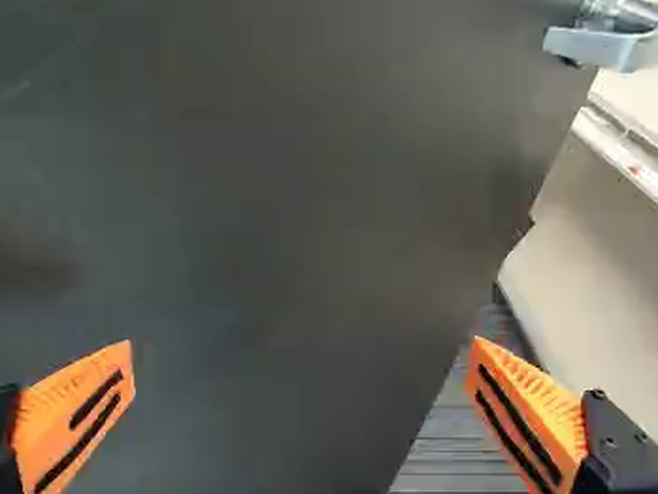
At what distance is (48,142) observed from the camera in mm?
148

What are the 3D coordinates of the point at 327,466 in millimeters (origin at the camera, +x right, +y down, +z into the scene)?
(-4, 285, 583)

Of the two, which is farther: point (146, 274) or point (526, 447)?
point (146, 274)

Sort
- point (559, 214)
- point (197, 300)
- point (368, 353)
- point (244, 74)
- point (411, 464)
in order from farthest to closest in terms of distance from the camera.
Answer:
1. point (559, 214)
2. point (411, 464)
3. point (368, 353)
4. point (197, 300)
5. point (244, 74)

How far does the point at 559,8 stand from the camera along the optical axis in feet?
1.092

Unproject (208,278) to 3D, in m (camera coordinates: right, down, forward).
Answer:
(-0.067, 0.017, 0.242)

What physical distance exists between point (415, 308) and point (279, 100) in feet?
1.059

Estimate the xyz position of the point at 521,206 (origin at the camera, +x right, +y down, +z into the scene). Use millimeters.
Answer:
(213, -47, 523)

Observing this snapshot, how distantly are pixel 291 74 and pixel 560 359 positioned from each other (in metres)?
1.373

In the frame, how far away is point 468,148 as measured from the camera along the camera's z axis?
35.9 cm

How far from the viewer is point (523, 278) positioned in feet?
5.034

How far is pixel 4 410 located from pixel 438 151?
0.971ft

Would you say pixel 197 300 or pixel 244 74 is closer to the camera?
pixel 244 74

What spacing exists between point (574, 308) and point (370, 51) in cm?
129.6

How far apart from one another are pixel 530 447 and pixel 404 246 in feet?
0.807

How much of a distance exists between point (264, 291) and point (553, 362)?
130.5cm

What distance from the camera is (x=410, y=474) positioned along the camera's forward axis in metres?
1.066

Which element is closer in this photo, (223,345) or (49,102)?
(49,102)

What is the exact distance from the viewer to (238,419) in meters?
0.354

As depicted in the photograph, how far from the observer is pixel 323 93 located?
22.4cm

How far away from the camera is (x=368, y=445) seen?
66.6 cm

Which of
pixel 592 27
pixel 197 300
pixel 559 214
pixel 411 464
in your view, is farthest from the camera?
pixel 559 214

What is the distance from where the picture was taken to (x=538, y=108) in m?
0.403
